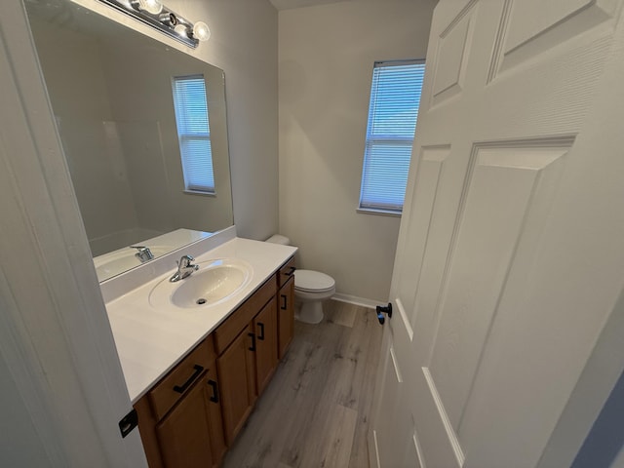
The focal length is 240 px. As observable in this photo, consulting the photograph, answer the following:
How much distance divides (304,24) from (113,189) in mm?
1888

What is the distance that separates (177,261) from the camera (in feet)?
4.40

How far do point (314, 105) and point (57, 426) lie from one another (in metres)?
2.24

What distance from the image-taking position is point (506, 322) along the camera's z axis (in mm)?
379

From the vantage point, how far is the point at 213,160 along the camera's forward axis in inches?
61.0

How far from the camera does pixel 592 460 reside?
0.88ft

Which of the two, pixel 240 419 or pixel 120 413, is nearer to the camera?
pixel 120 413

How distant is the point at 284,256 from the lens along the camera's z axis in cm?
153

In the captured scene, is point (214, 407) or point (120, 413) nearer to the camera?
point (120, 413)

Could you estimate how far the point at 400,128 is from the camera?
1981mm

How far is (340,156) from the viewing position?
7.03ft

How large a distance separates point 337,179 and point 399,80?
2.91 ft

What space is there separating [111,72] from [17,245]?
105cm

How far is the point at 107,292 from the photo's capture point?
1.01m

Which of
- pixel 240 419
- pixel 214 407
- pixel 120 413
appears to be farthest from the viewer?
pixel 240 419

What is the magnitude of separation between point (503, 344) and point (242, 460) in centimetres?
147

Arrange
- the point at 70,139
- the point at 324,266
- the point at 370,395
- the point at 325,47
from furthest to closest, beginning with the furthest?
the point at 324,266, the point at 325,47, the point at 370,395, the point at 70,139

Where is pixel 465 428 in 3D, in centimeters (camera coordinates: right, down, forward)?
(30, 38, 47)

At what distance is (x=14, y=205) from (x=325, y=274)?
2.17 metres

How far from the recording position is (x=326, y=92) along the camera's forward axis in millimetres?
2020

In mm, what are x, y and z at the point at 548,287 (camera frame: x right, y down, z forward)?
(298, 67, 306)

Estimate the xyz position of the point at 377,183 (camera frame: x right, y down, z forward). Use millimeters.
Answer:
(587, -448, 2168)

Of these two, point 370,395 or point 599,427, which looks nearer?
point 599,427
